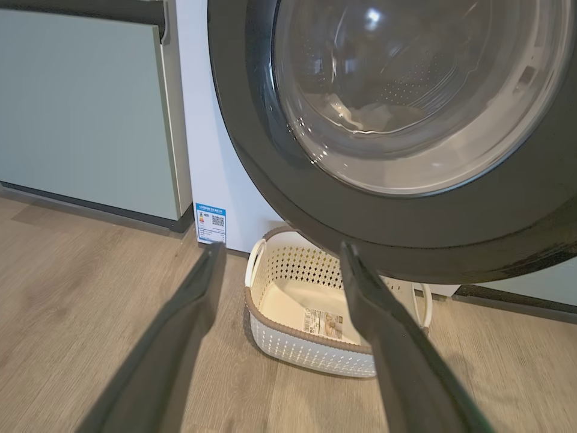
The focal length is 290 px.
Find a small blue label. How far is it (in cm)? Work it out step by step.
Pixel: (210, 223)
Endpoints: (195, 223), (225, 222)
Span in the image = sqrt((225 - 195)^2 + (223 - 222)^2) = 30 px
Real span ≈ 7.1 cm
Distance = focal length * real span / span in the image = 290 * 7.1 / 30 = 68.6 cm
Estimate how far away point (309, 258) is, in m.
0.633
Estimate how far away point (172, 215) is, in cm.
66.9
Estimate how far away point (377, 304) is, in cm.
7.1
